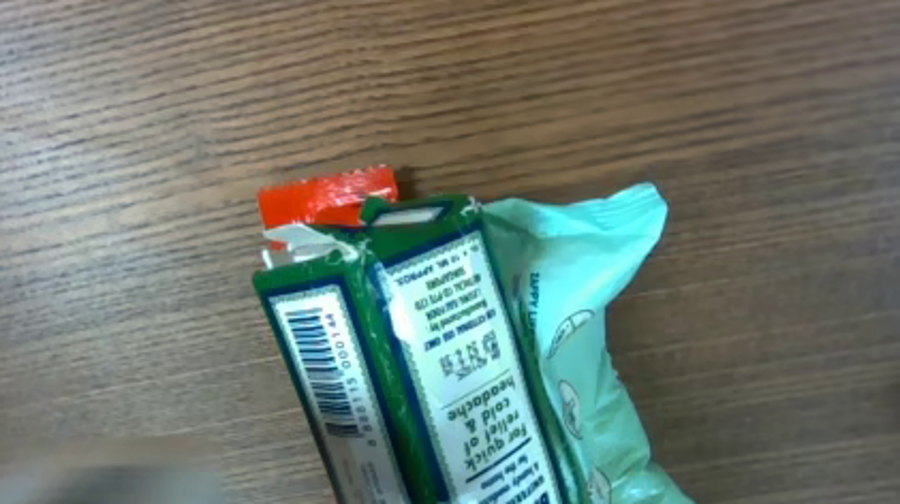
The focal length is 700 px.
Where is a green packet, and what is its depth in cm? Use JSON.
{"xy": [430, 415], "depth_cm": 11.6}
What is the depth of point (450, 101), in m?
0.17
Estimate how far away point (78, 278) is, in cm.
18.1
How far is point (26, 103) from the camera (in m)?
0.17
